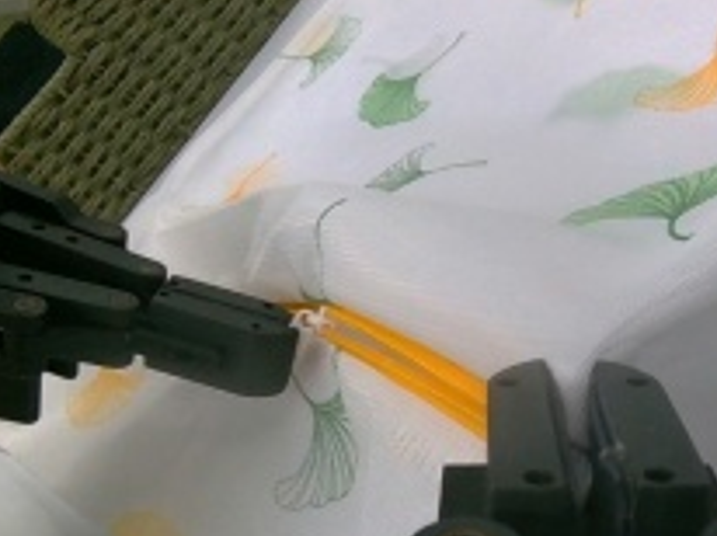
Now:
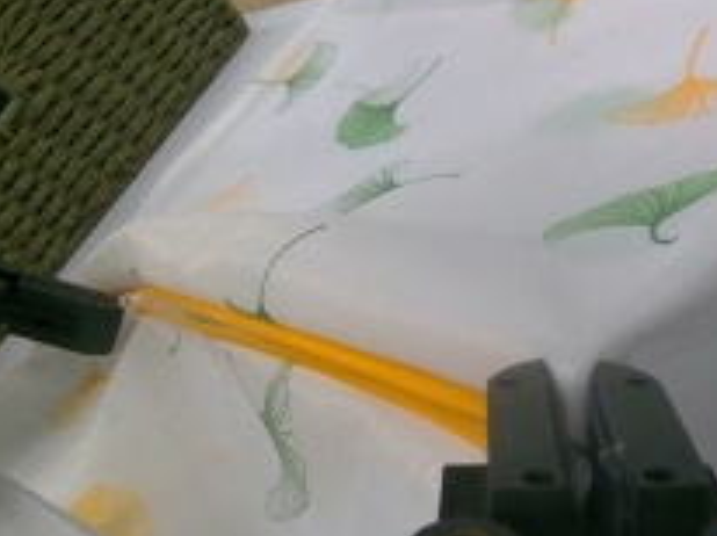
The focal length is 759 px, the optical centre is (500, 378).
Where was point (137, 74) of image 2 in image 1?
[191, 33]
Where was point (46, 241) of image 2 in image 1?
[99, 204]
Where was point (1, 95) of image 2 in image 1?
[56, 53]
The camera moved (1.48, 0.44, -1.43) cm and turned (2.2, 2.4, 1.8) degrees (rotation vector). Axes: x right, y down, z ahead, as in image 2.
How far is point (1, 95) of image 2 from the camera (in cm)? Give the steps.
Same point in image 1: (56, 53)
Lens distortion: small
With the camera's turn undone = (56, 53) rotated by (-2.2, -2.4, -1.8) degrees = (10, 94)
Parallax in x = 10 - 1 = 9 px, too small to triangulate
Depth by eye ≈ 41.9 cm
